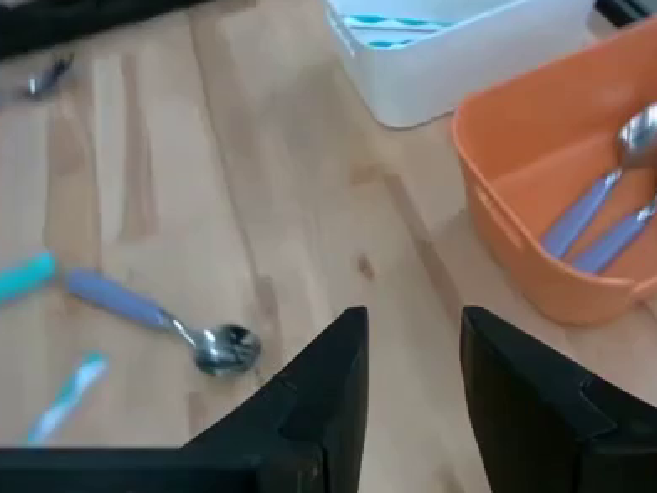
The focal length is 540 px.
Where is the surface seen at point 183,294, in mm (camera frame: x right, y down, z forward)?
(-94, 31, 368)

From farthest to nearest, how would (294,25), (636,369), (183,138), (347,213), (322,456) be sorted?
1. (294,25)
2. (183,138)
3. (347,213)
4. (636,369)
5. (322,456)

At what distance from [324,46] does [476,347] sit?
1.467ft

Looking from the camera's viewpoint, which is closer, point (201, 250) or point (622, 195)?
point (622, 195)

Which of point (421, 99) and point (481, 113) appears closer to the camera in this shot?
point (481, 113)

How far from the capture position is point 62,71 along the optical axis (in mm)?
527

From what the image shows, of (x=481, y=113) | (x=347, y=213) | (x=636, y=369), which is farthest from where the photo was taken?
(x=347, y=213)

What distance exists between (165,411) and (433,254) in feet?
0.62

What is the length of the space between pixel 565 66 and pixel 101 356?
338 mm

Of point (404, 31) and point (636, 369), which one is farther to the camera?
point (404, 31)

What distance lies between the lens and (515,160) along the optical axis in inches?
14.09

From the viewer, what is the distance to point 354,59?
0.40 meters

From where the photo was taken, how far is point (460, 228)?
358mm

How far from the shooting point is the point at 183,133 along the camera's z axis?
1.501 ft

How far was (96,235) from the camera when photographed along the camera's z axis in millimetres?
411

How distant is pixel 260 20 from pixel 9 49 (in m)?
0.25

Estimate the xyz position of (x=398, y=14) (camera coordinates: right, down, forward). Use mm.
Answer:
(62, -206, 477)

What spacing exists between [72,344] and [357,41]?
270 mm

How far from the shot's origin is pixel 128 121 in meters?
0.48

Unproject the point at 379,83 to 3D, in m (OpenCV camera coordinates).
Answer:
(0.037, -0.117, 0.386)

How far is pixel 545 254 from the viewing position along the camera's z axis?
0.25 m

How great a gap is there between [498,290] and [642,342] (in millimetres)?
85

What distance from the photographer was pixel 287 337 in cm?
33.7
